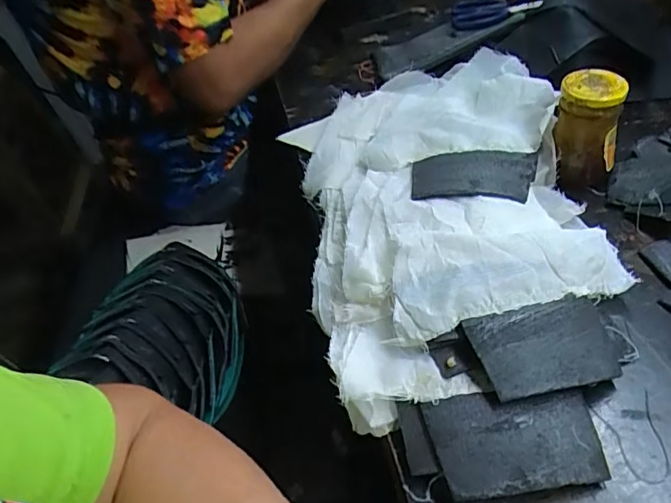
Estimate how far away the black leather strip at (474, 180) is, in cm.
49.4
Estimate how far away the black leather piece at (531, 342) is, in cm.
36.8
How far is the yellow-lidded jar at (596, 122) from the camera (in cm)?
50.9
